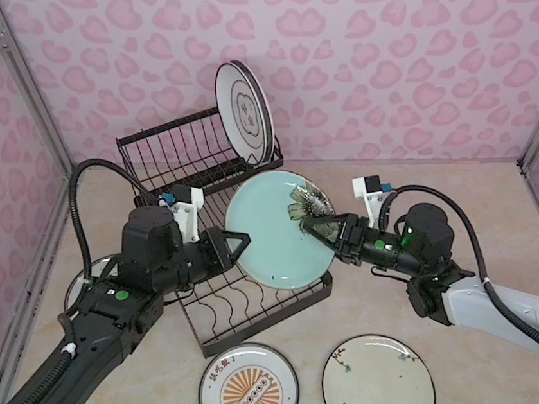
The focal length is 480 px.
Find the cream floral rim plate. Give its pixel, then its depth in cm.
(378, 391), 86.1 cm
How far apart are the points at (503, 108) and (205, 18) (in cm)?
72.0
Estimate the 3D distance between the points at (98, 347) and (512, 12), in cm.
96.5
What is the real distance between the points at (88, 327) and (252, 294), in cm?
48.1
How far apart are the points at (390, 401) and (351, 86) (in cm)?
66.5
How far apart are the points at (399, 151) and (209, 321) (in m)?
0.66
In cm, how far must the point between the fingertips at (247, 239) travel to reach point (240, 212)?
4.4
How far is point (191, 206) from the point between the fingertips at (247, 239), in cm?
11.3
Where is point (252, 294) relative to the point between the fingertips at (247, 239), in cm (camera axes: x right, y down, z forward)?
0.1, 12.8, 20.7
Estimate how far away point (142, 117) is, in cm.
115.4
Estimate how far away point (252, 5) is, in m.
0.96
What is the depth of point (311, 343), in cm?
92.8
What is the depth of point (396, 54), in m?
1.04
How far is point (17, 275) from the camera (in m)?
1.06
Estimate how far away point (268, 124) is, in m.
0.83
